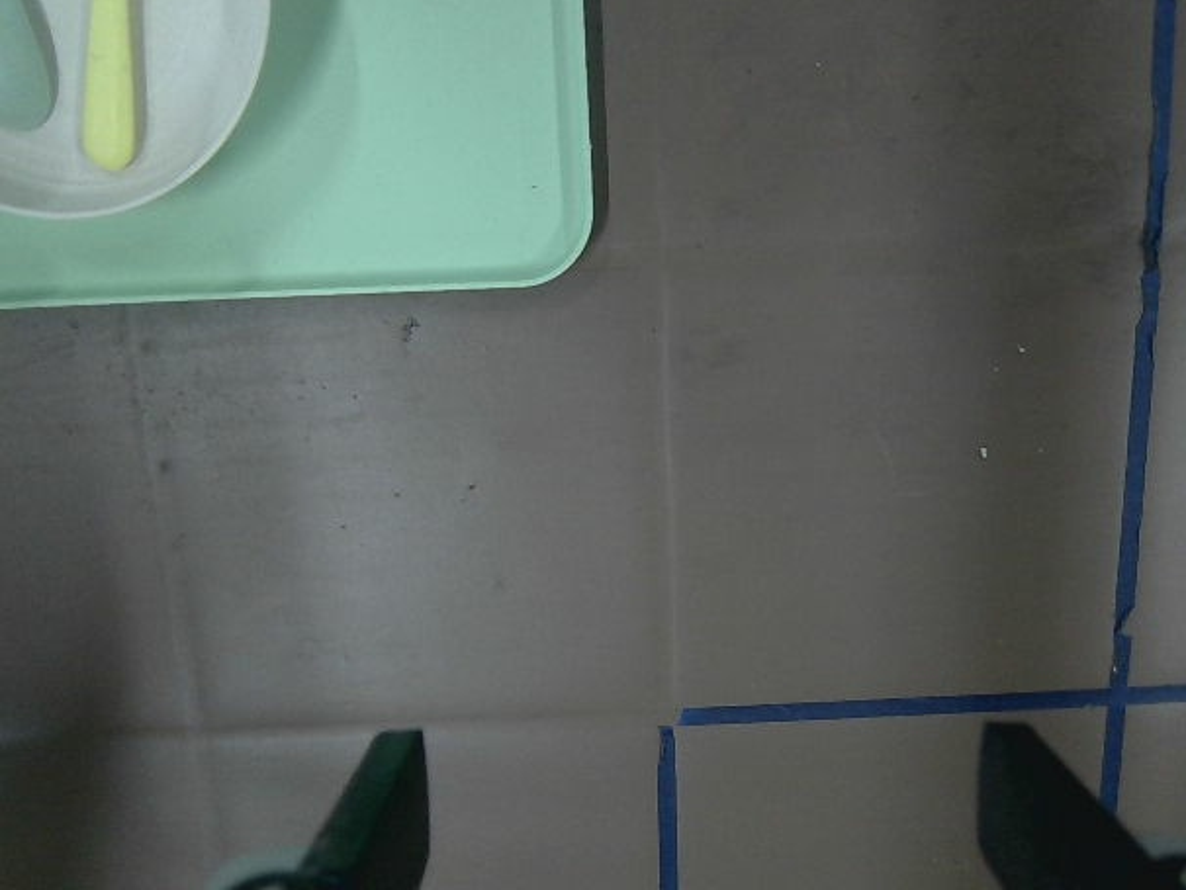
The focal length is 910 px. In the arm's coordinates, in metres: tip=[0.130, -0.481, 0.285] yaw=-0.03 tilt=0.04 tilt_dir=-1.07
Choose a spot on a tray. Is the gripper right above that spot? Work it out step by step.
Tray: pixel (406, 151)
Going straight down, the gripper lands at: (648, 461)
Offset right in the picture ≈ -0.109 m
Offset up in the picture ≈ 0.149 m
Picture right, in the arm's axes = (cos(yaw), sin(yaw)) = (cos(-0.03), sin(-0.03)) = (1.000, -0.030)
Picture up, in the arm's axes = (-sin(yaw), cos(yaw)) = (0.030, 1.000)
Move = offset right * picture right + offset up * picture up = -0.109 * (1.000, -0.030) + 0.149 * (0.030, 1.000) = (-0.105, 0.152) m
Target = tip + move = (0.130, -0.481) + (-0.105, 0.152) = (0.025, -0.329) m
Length of the move = sqrt((-0.105)^2 + 0.152^2) = 0.185 m
Lined up (within 0.02 m)? 0.185 >= 0.02, so no
